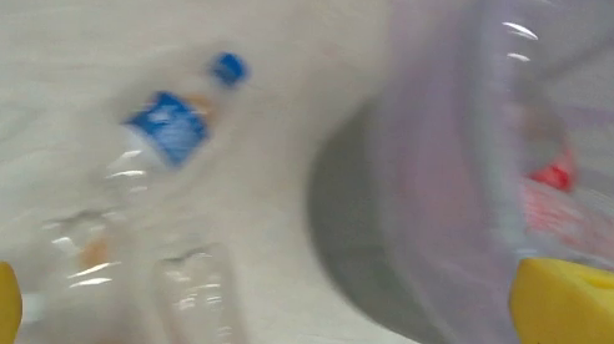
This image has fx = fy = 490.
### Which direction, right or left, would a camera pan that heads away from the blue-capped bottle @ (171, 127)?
Right

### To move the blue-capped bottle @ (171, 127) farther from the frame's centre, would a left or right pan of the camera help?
Right

